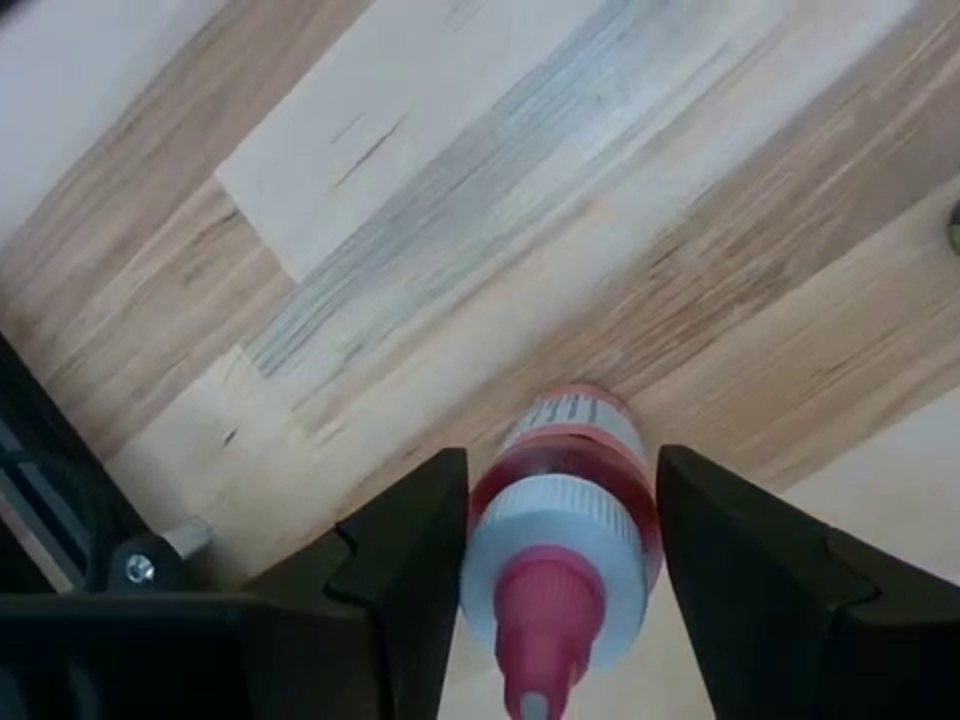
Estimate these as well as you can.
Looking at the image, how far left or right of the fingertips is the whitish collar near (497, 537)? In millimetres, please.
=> 12 mm to the left
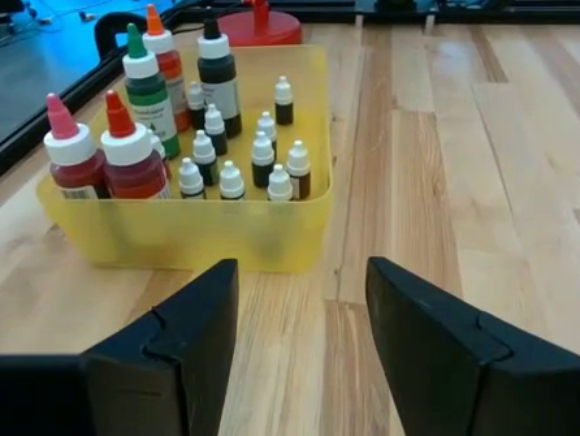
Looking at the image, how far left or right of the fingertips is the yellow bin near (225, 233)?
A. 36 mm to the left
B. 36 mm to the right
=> A.
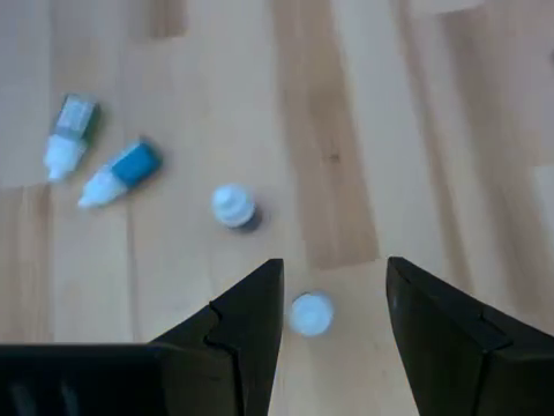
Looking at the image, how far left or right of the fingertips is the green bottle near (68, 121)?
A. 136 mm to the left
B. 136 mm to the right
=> A.
